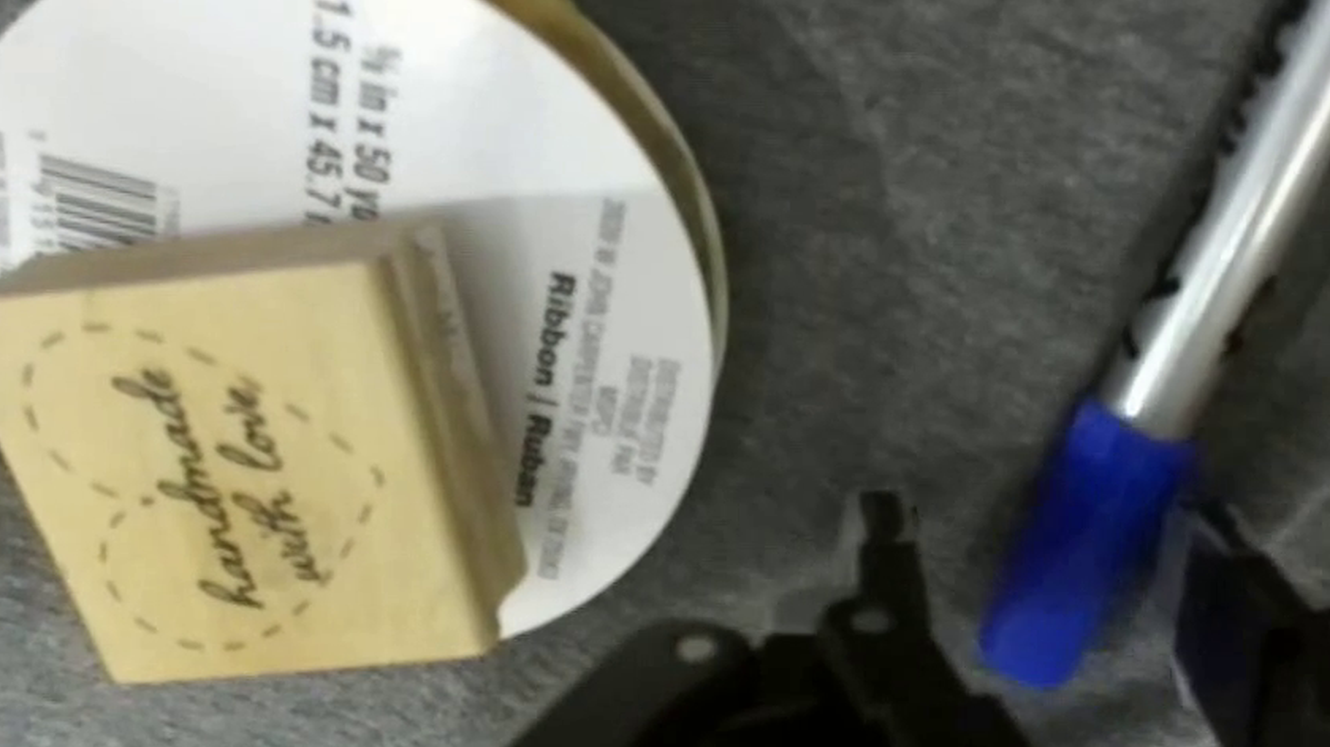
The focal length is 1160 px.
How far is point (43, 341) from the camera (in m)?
0.12
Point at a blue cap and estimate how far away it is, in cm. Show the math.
Position in the image: (1118, 473)
Edge pixels: (1026, 523), (1139, 579)
Size in pixels = √((1139 − 1026)² + (579 − 523)²) = 126 px
True size ≈ 2.0 cm
Distance = focal length × true size / size in pixels = 1160 × 2.0 / 126 = 18.4 cm
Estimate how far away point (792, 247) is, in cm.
16.4
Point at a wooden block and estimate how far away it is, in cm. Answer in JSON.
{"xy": [225, 382], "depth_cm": 12.7}
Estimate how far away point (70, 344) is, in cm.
12.5
